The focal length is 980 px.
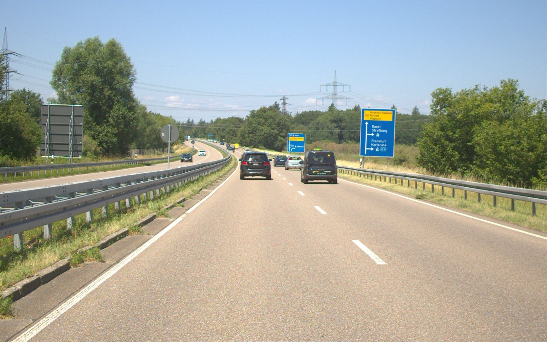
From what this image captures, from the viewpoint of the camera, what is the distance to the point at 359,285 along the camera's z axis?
38.3 ft

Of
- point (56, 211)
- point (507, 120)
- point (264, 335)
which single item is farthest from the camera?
point (507, 120)

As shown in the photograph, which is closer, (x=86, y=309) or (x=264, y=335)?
(x=264, y=335)

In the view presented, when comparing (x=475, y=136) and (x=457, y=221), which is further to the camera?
(x=475, y=136)

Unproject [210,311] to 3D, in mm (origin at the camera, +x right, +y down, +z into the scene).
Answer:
(-606, 1411, 9634)

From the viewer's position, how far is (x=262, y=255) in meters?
15.1

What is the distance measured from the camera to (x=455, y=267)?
1369 centimetres

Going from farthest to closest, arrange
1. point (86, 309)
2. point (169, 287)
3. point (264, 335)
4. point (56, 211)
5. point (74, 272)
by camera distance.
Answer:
1. point (56, 211)
2. point (74, 272)
3. point (169, 287)
4. point (86, 309)
5. point (264, 335)

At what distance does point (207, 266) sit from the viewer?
532 inches

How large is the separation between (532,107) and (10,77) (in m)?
30.3

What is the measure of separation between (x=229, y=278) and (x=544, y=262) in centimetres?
500

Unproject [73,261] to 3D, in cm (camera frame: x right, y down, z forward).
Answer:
(-264, 124, 1303)

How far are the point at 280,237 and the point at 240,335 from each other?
396 inches

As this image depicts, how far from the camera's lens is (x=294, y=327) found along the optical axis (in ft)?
28.8

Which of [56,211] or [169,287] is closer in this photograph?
[169,287]

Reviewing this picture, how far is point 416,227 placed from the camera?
21136mm

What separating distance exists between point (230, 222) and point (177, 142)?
17399 millimetres

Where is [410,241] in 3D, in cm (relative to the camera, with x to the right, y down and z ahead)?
(252, 134, 1775)

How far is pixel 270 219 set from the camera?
2358 centimetres

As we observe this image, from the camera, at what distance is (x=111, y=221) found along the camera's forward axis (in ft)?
65.1

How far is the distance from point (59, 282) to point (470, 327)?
5.21 m

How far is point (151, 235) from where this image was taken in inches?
743

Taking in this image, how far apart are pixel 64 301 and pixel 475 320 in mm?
4246
